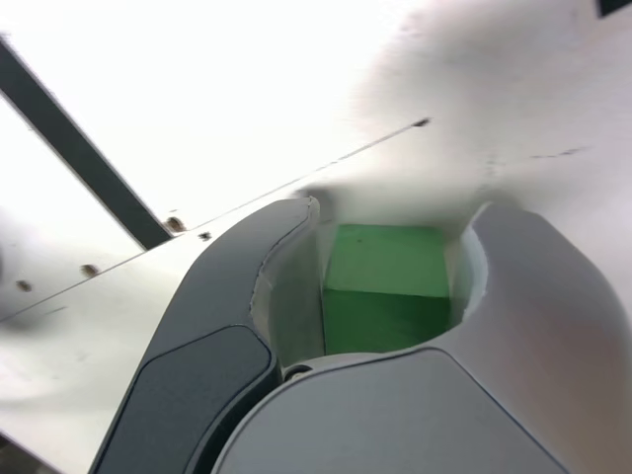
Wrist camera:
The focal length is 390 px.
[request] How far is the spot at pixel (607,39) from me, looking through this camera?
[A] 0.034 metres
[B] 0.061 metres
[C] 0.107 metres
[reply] C
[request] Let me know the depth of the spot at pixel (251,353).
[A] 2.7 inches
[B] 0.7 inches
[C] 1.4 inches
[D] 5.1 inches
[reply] A
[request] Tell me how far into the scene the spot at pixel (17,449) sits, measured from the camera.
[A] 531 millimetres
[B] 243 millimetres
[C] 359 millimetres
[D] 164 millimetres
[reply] C
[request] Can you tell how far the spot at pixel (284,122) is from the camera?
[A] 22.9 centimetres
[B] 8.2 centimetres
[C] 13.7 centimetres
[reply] C
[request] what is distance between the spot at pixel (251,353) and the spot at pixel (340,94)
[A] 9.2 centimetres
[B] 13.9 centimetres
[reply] A
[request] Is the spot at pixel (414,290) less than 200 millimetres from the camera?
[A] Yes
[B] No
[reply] A
